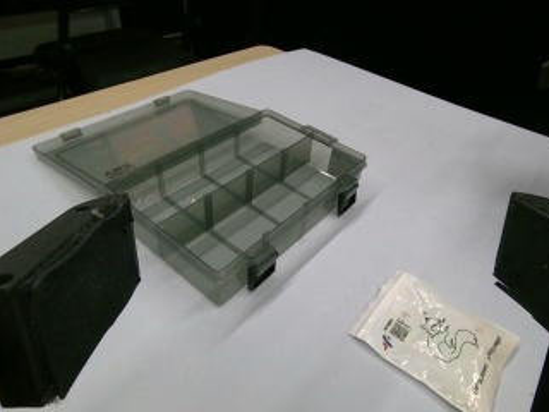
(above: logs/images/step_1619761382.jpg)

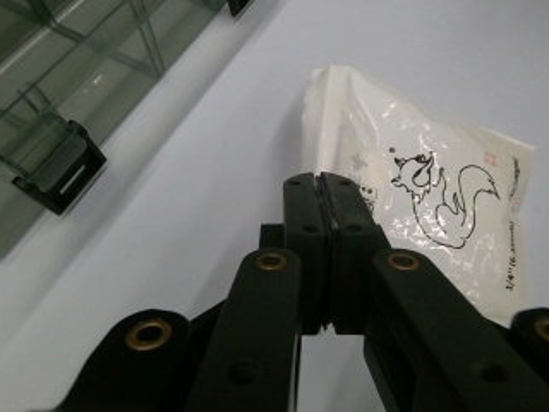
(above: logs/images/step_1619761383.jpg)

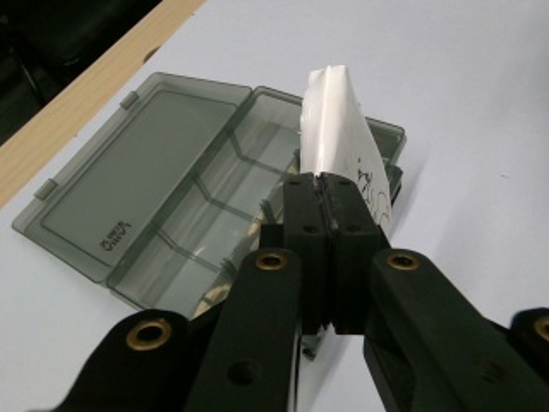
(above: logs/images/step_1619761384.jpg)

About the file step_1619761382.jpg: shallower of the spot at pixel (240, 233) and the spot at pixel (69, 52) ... The spot at pixel (240, 233)
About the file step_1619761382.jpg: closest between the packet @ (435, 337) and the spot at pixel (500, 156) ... The packet @ (435, 337)
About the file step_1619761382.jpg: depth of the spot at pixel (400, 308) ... 10.8 inches
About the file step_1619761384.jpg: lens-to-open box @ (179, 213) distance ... 11.4 inches
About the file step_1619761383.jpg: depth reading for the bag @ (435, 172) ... 4.7 inches
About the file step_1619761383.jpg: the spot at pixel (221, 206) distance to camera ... 5.6 inches
